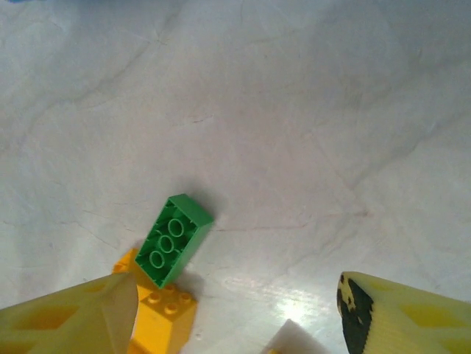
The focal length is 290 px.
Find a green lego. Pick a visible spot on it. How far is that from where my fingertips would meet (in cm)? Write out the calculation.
Where the fingertips would meet: pixel (236, 287), depth ≈ 9.3 cm
Green lego: pixel (177, 234), depth ≈ 20.3 cm
Forward = object depth − fingertip depth = 20.3 − 9.3 = 11.0 cm
Right of the fingertips ≈ -4.0 cm
Down from the fingertips ≈ 0.4 cm
Total distance = √(forward² + right² + down²) = √(11.0² + (-4.0)² + 0.4²) = 11.7 cm
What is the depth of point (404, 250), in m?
0.158
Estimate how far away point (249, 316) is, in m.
0.207
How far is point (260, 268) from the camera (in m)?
0.199
